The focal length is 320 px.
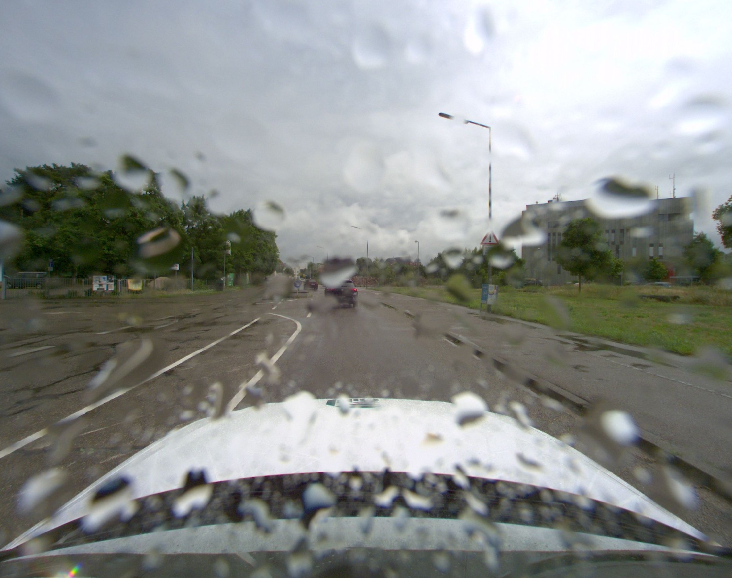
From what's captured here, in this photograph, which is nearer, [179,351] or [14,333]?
[179,351]

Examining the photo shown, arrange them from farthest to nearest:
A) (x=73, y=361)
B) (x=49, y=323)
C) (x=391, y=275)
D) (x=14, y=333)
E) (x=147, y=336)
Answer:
(x=391, y=275)
(x=49, y=323)
(x=14, y=333)
(x=147, y=336)
(x=73, y=361)

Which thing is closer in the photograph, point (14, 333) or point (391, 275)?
point (14, 333)

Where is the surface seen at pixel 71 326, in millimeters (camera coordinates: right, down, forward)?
(-10215, 1280, 10572)

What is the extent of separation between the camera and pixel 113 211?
2196cm

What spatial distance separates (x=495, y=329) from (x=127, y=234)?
23.4 meters

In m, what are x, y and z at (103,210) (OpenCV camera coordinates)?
(-18.68, -5.55, 21.54)

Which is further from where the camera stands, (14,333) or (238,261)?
(238,261)

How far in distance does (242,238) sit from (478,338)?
150 ft

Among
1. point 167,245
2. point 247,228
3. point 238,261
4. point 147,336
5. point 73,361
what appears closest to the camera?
point 73,361

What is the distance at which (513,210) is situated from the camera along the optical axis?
14.1m

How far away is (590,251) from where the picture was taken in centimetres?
2801

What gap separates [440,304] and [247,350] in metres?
14.2

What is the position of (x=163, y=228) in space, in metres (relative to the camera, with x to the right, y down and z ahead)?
(-15.77, -4.65, 23.83)

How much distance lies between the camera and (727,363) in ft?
19.3

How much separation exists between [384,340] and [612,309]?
14.3 meters

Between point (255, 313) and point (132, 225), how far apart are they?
16.1 m

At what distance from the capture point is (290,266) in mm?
25696

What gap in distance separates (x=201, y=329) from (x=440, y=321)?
7899mm

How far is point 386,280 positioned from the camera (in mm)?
69388

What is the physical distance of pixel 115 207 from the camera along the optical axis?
68.1ft

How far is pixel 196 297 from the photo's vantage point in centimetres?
2386

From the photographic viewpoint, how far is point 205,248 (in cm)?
2993
